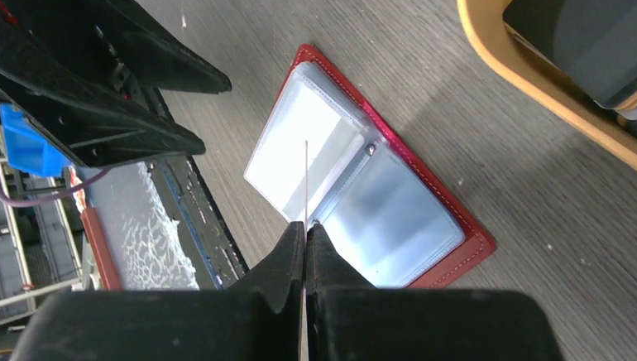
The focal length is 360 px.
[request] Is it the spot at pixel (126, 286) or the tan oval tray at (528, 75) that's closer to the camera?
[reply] the tan oval tray at (528, 75)
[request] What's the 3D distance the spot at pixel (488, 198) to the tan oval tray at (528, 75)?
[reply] 6.5cm
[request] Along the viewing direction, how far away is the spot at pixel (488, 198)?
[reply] 16.2cm
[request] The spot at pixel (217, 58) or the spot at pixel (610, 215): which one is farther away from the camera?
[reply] the spot at pixel (217, 58)
